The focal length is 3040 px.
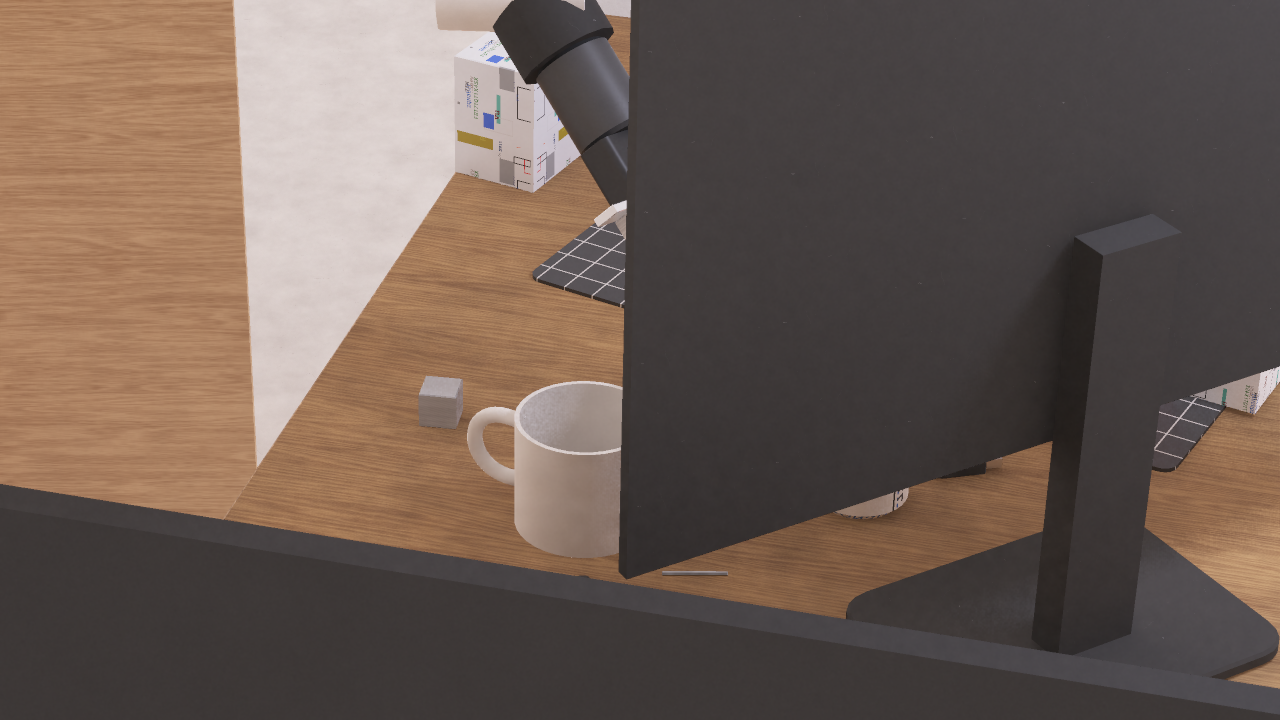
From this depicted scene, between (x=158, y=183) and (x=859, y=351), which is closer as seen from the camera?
(x=859, y=351)

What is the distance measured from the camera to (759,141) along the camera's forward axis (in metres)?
1.510

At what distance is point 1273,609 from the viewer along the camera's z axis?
6.051 feet

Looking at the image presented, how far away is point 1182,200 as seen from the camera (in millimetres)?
1694

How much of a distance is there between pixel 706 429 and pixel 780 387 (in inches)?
1.85

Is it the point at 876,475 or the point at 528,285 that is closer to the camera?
the point at 876,475

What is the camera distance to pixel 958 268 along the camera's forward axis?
5.329 ft

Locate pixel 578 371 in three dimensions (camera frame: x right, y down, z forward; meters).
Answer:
(-0.042, 0.008, 2.070)

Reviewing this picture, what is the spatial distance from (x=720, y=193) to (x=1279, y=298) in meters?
0.429

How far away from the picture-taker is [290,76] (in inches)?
171.96

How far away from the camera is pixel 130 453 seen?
3243 millimetres

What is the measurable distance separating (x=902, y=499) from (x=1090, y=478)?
0.223 meters

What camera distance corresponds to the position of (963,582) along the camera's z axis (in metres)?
1.845

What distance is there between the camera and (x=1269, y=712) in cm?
137.2

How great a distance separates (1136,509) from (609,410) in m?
0.352

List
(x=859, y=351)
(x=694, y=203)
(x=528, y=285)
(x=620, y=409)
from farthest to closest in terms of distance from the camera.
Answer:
(x=528, y=285), (x=620, y=409), (x=859, y=351), (x=694, y=203)

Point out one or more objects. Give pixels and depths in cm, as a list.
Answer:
- cube (440,402): 199.3 cm
- box (505,121): 227.8 cm

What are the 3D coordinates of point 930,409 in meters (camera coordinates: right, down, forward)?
(0.159, 0.027, 1.663)
